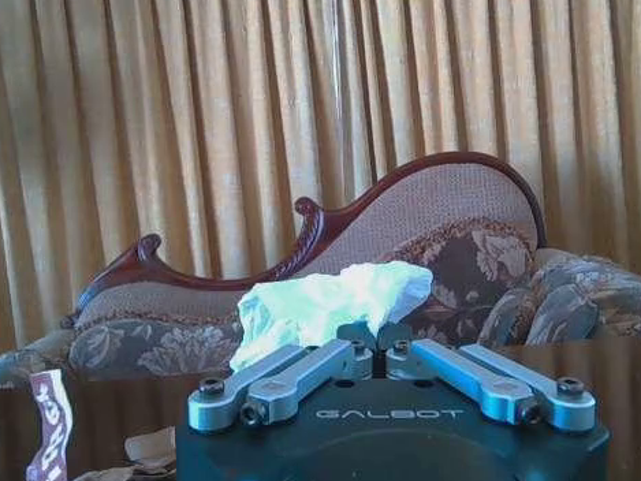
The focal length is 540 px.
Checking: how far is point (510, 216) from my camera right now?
174.7 centimeters
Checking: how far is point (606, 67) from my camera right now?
226.6 centimeters
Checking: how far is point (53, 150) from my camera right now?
244.8 centimeters
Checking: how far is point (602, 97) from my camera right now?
229.0 centimeters
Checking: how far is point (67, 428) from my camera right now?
41.1 centimeters
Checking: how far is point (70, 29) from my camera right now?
237.0 centimeters
